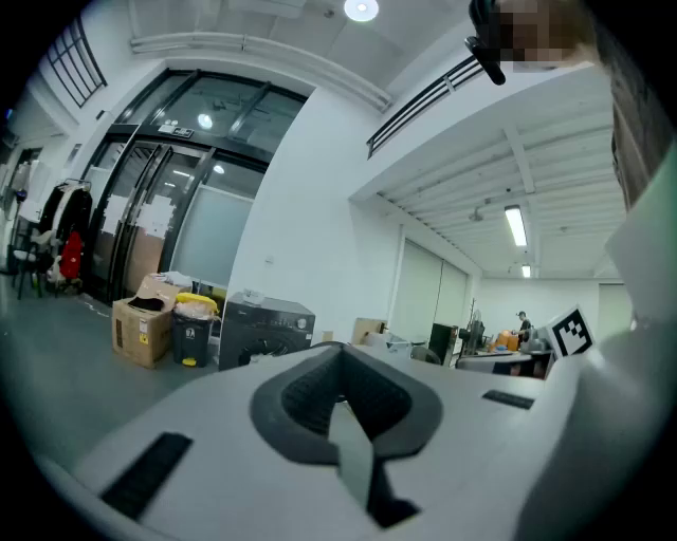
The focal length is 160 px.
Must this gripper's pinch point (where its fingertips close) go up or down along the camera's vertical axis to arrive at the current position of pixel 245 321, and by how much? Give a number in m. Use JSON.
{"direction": "down", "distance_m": 0.270}

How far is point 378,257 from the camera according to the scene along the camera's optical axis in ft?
8.140

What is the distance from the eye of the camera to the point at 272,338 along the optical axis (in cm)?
96.1

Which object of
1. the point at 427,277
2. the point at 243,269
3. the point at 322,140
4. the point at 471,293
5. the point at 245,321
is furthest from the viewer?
the point at 471,293

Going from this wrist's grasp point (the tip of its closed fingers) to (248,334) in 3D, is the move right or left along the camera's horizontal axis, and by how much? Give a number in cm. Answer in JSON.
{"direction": "left", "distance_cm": 57.9}

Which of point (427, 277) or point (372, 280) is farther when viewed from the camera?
point (427, 277)

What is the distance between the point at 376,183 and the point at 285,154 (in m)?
1.284

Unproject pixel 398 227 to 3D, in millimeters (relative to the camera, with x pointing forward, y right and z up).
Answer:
(2713, 1057, 751)

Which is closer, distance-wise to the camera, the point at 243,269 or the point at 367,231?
the point at 243,269

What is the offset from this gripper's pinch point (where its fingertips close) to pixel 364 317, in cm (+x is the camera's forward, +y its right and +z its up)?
(223.4, 37.3, -67.8)

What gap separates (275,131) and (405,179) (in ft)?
7.717

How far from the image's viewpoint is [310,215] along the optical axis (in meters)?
1.986

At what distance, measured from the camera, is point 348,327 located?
87.34 inches

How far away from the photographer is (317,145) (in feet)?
6.664

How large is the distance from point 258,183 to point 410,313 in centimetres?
357.0

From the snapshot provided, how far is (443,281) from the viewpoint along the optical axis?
3611 millimetres

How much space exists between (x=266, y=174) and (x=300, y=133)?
3.034 ft

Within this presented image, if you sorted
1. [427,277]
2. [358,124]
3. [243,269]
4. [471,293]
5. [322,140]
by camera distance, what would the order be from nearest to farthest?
[243,269] < [322,140] < [358,124] < [427,277] < [471,293]

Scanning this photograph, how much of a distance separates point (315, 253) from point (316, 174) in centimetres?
111.5

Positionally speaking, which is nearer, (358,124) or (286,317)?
(286,317)

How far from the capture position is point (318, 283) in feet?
6.663

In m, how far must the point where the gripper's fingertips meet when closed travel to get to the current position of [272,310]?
0.973

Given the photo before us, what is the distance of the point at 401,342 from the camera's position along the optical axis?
195.4 centimetres

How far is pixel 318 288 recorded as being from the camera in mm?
2030

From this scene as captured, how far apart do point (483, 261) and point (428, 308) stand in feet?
8.037

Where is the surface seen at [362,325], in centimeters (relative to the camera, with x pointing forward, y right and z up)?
(230.0, 34.5, -85.0)

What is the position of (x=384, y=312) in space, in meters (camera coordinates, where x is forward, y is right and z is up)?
(2.528, 0.746, -0.708)
